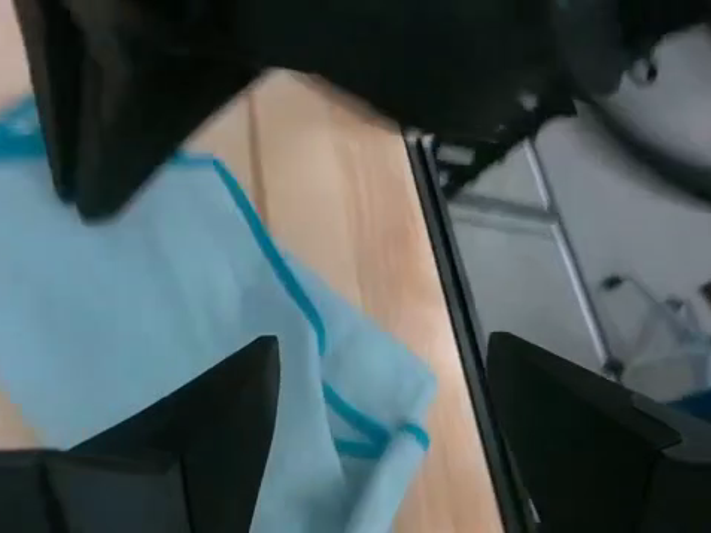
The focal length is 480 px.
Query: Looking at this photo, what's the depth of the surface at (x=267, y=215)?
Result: The camera is 228 millimetres from the surface at (x=267, y=215).
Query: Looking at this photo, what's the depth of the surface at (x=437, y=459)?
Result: The camera is 221 millimetres from the surface at (x=437, y=459).
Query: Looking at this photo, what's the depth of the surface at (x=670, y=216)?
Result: The camera is 2507 millimetres from the surface at (x=670, y=216).
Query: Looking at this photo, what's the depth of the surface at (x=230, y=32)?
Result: The camera is 76 millimetres from the surface at (x=230, y=32).
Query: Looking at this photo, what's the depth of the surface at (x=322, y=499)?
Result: The camera is 186 millimetres from the surface at (x=322, y=499).
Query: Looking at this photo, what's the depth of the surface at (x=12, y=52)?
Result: The camera is 196 millimetres from the surface at (x=12, y=52).
